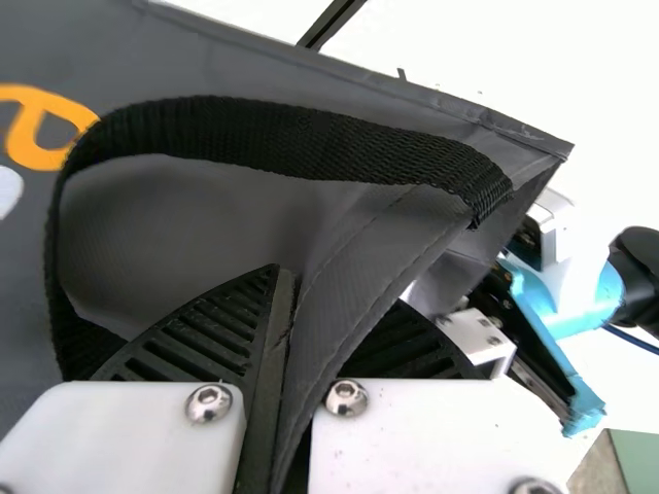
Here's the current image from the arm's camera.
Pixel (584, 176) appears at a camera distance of 70.5 cm.
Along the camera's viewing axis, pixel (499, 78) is 76.4 cm out.
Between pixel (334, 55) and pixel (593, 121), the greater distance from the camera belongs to pixel (593, 121).
